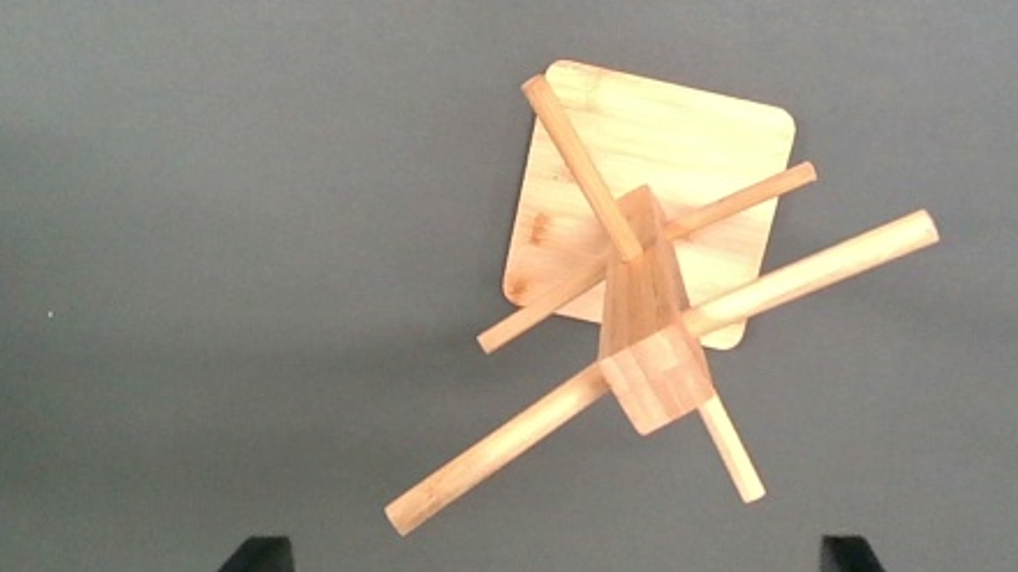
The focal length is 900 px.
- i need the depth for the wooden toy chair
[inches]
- approx. 9.8 inches
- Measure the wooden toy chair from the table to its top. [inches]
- approx. 13.6 inches
